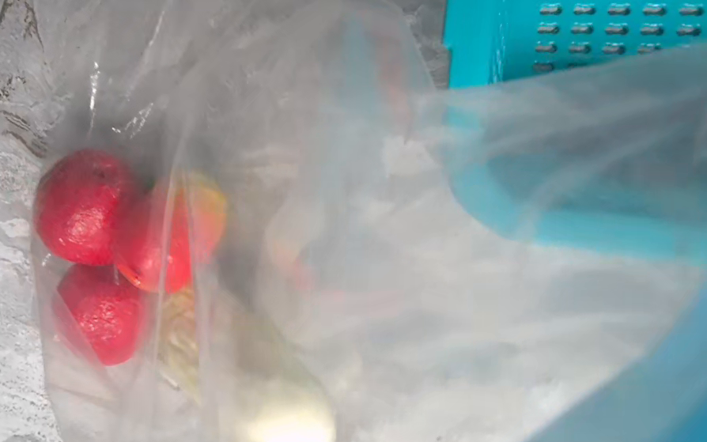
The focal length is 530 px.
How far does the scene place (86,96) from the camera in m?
0.318

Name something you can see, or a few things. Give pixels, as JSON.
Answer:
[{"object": "clear zip-top bag", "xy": [308, 80]}]

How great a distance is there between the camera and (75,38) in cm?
31.9

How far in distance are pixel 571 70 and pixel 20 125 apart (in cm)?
32.7

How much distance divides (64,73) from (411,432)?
0.976ft

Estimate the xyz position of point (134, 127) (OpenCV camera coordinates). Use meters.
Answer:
(-0.138, -0.055, 0.314)

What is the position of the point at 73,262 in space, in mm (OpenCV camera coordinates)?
(-159, 21, 275)

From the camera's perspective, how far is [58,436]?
31.1cm

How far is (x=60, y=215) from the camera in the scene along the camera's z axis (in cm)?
26.7

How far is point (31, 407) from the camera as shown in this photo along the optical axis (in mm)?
312

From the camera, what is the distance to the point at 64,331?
293mm

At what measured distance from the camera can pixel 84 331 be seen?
0.895 feet

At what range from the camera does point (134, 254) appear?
0.281m
